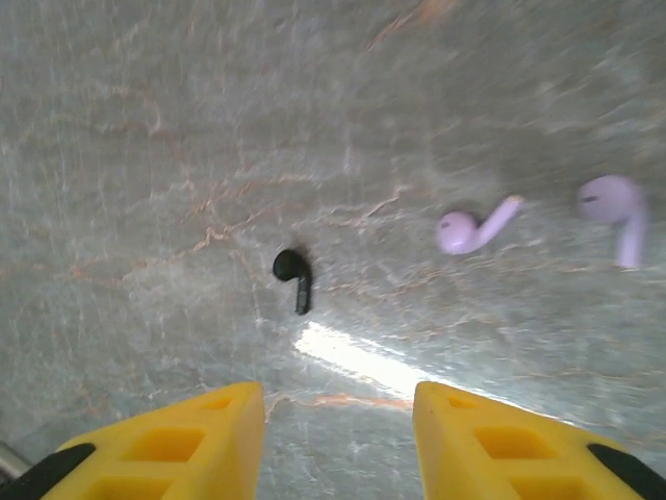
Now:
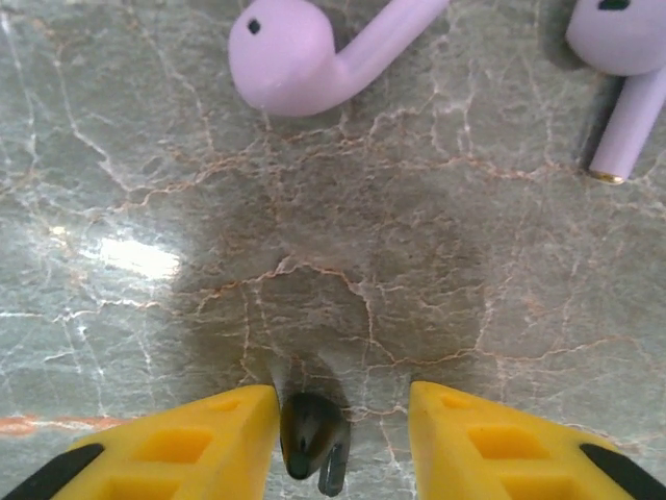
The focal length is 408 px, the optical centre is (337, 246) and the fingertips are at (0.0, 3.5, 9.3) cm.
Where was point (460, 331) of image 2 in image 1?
[567, 357]
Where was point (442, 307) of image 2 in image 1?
[553, 342]
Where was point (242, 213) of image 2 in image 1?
[444, 294]
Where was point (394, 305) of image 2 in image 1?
[524, 340]
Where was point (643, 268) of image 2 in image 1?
out of view
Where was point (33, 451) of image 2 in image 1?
[346, 415]
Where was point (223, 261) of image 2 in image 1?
[436, 317]
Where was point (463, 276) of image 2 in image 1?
[562, 324]
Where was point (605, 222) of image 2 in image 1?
[640, 291]
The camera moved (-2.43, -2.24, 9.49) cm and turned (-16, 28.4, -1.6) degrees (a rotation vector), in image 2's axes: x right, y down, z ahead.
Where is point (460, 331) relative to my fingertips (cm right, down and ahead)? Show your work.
In image 1: (567, 357)
Lens distortion: small
With the camera's turn undone = (567, 357) rotated by (16, -28.4, 1.6) degrees = (339, 235)
Disparity in x = 339 - 460 = -121 px
Pixels from centre = 339 - 337 = 2 px
Depth = (focal length * move right - pixels from centre * move ahead) / disparity = (408 * (-2.43) - 2 * 9.49) / (-121) = (-991.44 - 18.98) / (-121) = -1010.42 / (-121) = 8.4 cm
Right of the camera = (x - centre x) * depth / focal length = (460 - 337) * 8.4 / 408 = 2.5 cm
Down from the camera = (y - centre y) * depth / focal length = (331 - 246) * 8.4 / 408 = 1.8 cm
Offset = (right, down, depth) - fingertips = (2.5, 1.8, 8.4) - (0.0, 3.5, 9.3) = (2.5, -1.7, -0.9) cm
Between the fingers? no
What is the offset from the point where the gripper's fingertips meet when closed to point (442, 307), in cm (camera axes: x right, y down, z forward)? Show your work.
In image 1: (553, 342)
Lens distortion: small
With the camera's turn undone = (553, 342) rotated by (16, -28.4, 1.6) degrees = (329, 222)
Disparity in x = 329 - 442 = -113 px
Pixels from centre = 329 - 337 = -8 px
Depth = (focal length * move right - pixels from centre * move ahead) / disparity = (408 * (-2.43) - (-8) * 9.49) / (-113) = (-991.44 - (-75.92)) / (-113) = -915.52 / (-113) = 8.1 cm
Right of the camera = (x - centre x) * depth / focal length = (442 - 337) * 8.1 / 408 = 2.1 cm
Down from the camera = (y - centre y) * depth / focal length = (307 - 246) * 8.1 / 408 = 1.2 cm
Offset = (right, down, depth) - fingertips = (2.1, 1.2, 8.1) - (0.0, 3.5, 9.3) = (2.1, -2.3, -1.2) cm
Between the fingers? no
